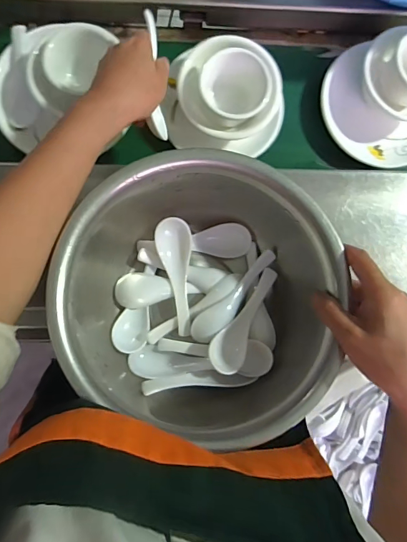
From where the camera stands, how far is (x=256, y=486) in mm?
243

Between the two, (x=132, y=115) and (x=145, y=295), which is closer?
(x=132, y=115)

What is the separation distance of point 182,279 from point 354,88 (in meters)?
0.325

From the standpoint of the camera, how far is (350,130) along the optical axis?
49.7cm

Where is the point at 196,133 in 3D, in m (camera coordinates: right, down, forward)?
(-0.010, -0.164, 0.462)

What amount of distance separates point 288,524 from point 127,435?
0.356ft

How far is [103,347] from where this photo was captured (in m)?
0.363

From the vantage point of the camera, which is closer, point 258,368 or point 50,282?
point 50,282

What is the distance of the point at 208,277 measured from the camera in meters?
0.400

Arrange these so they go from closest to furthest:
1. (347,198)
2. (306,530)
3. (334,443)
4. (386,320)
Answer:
(306,530) < (386,320) < (347,198) < (334,443)

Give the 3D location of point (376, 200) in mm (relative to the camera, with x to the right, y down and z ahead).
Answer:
(201, -82, 463)

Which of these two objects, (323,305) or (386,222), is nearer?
(323,305)

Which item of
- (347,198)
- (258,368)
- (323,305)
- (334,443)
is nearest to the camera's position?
(323,305)

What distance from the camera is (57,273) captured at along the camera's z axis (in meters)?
0.318

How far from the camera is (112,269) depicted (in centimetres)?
39.7

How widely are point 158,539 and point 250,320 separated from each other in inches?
8.75

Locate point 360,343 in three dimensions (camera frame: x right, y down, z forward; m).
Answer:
(0.119, 0.055, 0.301)

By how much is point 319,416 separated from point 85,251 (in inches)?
19.12

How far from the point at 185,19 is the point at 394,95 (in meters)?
0.277

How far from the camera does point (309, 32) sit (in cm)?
51.3

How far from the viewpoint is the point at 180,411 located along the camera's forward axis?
36.9 centimetres

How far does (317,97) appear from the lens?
0.496 meters

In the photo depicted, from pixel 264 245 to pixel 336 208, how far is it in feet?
0.348
